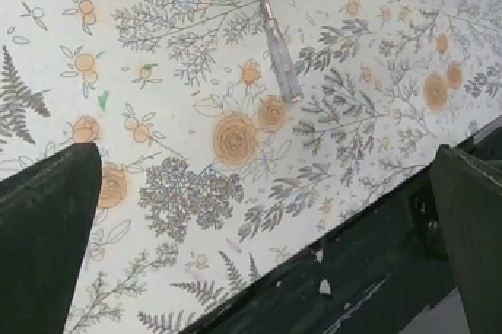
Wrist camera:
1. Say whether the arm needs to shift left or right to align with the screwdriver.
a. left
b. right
b
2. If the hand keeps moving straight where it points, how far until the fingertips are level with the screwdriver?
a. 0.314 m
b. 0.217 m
b
